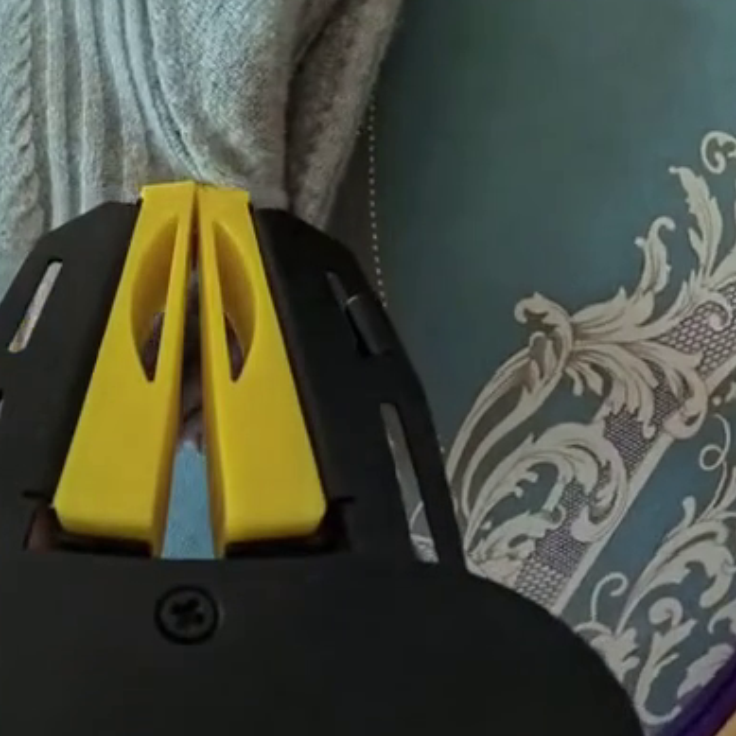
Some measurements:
<question>Say how much deeper point column 617, row 35 sits than point column 120, row 572. Tell me briefly.</question>
<answer>172 mm.</answer>
<question>How far away from the viewer does point column 377, row 120 sit? Tell me briefly.</question>
<answer>It's 255 mm away.</answer>
<question>Please tell me the depth of point column 630, row 243 as seen from the camera. Tell me briefly.</question>
<answer>Maybe 233 mm.</answer>
<question>Give me the depth of point column 549, row 235. Tell me briefly.</question>
<answer>It's roughly 242 mm from the lens.</answer>
